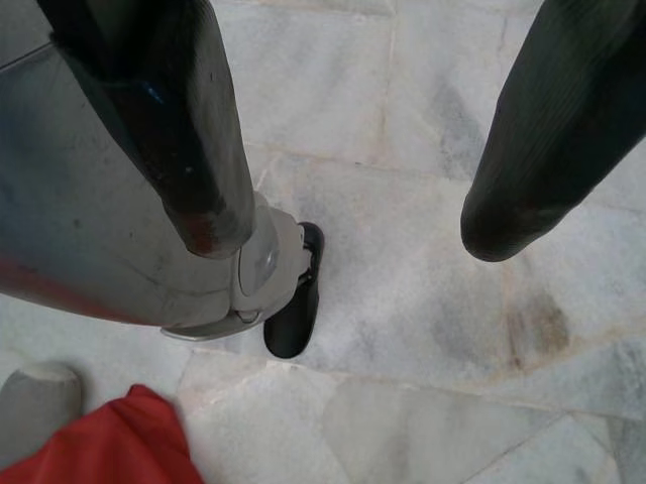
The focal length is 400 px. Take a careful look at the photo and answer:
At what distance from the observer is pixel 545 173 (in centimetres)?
6.6

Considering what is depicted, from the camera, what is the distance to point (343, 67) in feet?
2.081

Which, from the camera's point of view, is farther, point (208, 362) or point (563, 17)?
point (208, 362)

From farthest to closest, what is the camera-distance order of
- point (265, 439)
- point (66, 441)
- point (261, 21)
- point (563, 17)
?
point (261, 21) > point (265, 439) > point (66, 441) > point (563, 17)

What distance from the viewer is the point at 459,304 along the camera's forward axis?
0.581 metres

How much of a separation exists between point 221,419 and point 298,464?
0.403 feet

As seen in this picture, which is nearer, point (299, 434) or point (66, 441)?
point (66, 441)

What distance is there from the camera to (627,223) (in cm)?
60.4

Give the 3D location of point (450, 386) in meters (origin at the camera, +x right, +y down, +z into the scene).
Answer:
(0.177, 0.198, 0.563)

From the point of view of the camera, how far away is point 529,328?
0.577 m

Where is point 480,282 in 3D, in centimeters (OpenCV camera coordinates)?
(22.8, 5.2, 58.6)

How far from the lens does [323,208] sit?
0.598 m

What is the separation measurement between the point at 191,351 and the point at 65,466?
196 millimetres

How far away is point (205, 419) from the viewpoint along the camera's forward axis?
1.822ft

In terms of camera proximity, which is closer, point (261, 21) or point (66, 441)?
point (66, 441)

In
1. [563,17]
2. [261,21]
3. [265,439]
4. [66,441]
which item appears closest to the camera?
[563,17]

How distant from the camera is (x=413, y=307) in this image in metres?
0.579

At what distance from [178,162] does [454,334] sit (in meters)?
0.572

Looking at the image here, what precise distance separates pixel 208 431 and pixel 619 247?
663mm

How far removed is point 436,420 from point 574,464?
0.200m

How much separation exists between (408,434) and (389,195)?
0.344m

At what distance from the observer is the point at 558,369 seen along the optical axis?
0.569 meters

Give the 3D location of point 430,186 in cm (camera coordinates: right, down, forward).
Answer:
(15.9, -9.4, 60.5)
